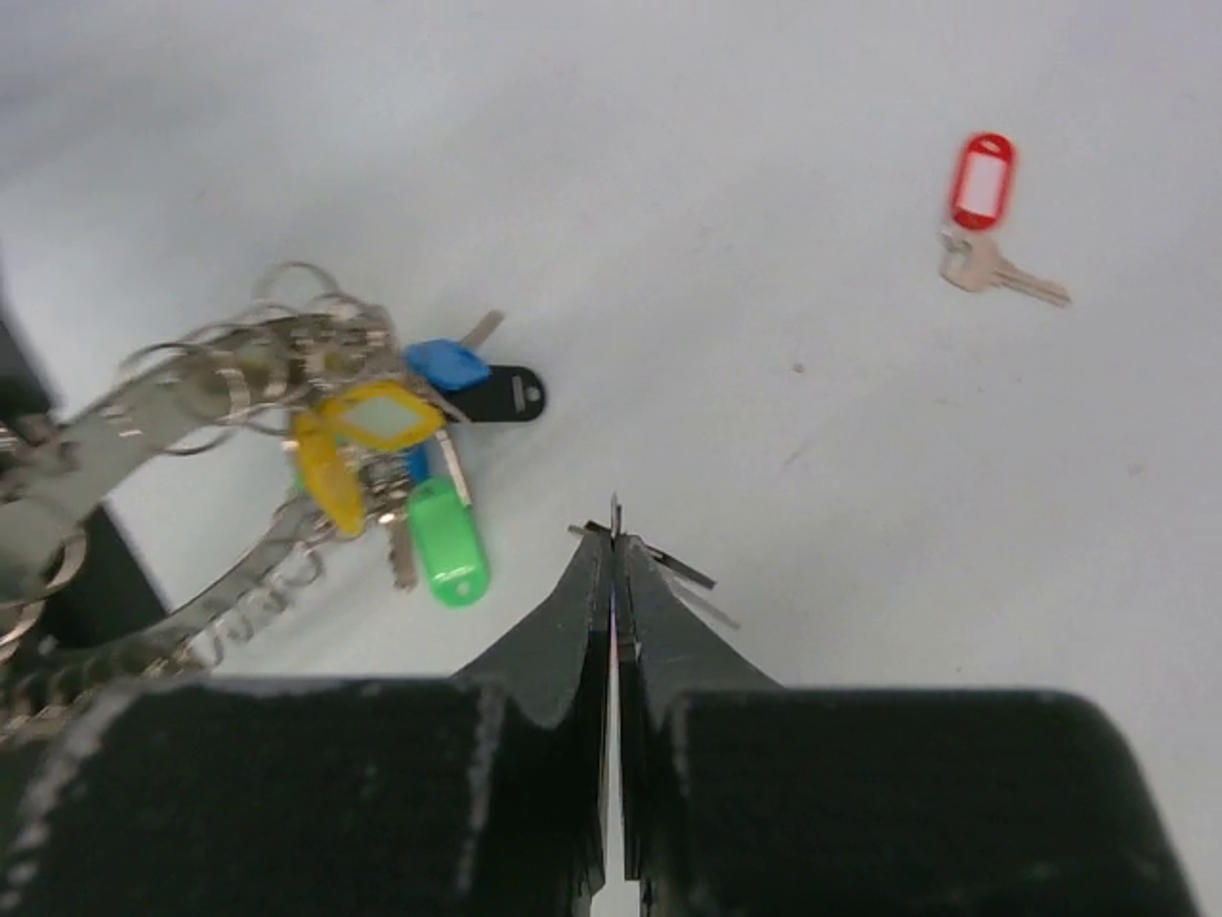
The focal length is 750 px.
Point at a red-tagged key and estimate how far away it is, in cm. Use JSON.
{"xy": [986, 157], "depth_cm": 31.7}
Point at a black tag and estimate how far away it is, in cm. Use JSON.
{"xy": [510, 396], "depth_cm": 28.8}
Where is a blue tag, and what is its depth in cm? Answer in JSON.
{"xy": [443, 362], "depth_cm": 26.3}
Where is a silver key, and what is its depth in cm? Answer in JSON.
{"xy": [974, 266], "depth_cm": 30.6}
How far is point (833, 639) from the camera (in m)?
0.272
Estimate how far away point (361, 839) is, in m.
0.030
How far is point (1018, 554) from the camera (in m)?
0.278
